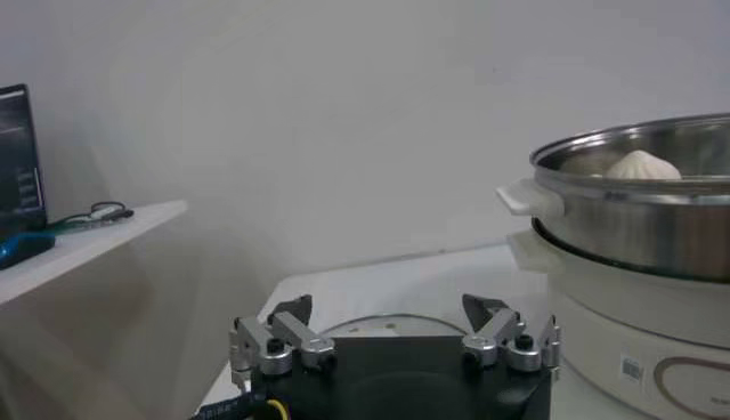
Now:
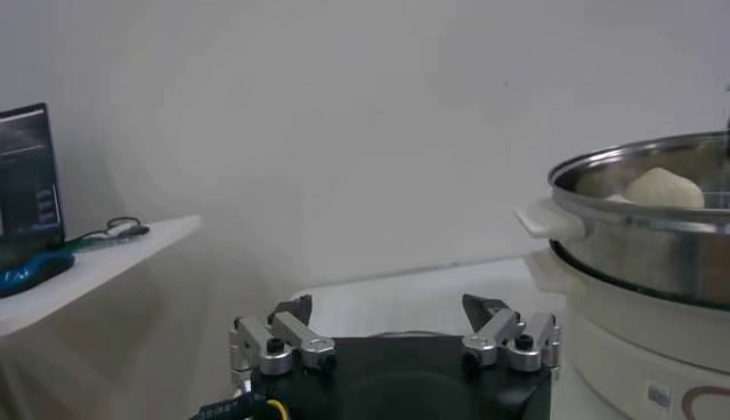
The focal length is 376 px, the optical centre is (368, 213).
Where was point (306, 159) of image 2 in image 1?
[293, 144]
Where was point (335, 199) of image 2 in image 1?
[323, 185]
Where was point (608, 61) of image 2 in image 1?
[594, 48]
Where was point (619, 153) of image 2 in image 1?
[601, 137]
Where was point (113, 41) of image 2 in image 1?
[96, 22]
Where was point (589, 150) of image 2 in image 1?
[571, 134]
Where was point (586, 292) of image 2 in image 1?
[565, 270]
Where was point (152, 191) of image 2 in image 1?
[137, 176]
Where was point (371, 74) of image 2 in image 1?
[359, 59]
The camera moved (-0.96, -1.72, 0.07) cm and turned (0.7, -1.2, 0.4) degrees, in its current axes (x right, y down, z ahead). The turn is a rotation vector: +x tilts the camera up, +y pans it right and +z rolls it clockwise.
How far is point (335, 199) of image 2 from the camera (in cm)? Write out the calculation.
Same point in image 1: (323, 185)
Lens distortion: small
Corrected for the turn = (323, 185) rotated by (-0.7, 1.2, -0.4) degrees = (331, 190)
Shift in y = 190 - 199 = -9 px, too small to triangulate
Depth ≈ 72.7 cm
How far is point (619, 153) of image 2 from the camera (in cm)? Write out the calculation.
Same point in image 1: (601, 137)
Lens distortion: small
Corrected for the turn = (601, 137) rotated by (-0.7, 1.2, -0.4) degrees = (611, 139)
Shift in y = 139 - 153 = -14 px
Pixels from centre = 139 - 213 = -74 px
Depth = (focal length · move down - pixels from centre · move ahead) / shift = (376 · (-1.72) - (-74) · 0.07) / (-14) = (-646.72 - (-5.18)) / (-14) = -641.54 / (-14) = 45.8 cm
